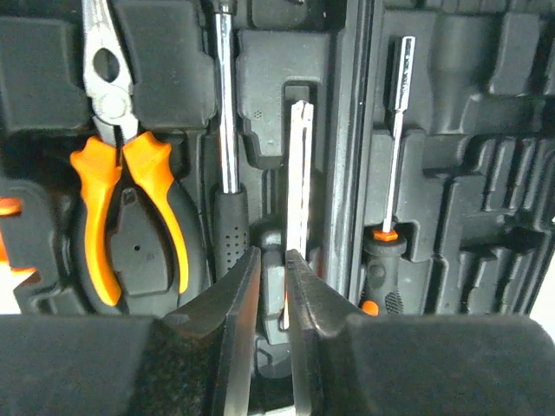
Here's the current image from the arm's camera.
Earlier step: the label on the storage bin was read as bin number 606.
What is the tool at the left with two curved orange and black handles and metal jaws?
It is a pair of pliers.
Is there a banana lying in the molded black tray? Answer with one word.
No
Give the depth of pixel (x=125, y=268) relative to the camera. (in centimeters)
The distance from the camera to pixel (x=125, y=268) comes out to 16.0 cm.
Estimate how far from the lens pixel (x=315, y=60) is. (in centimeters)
The distance from the camera to pixel (x=315, y=60) is 14.8 cm.
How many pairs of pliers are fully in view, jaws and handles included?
There is one pair of pliers.
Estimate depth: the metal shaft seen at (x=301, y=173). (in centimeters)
The distance from the camera to the metal shaft seen at (x=301, y=173) comes out to 16.1 cm.
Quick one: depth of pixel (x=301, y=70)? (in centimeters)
Pixel (x=301, y=70) has a depth from the camera of 14.7 cm.
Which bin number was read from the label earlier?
Bin number 606
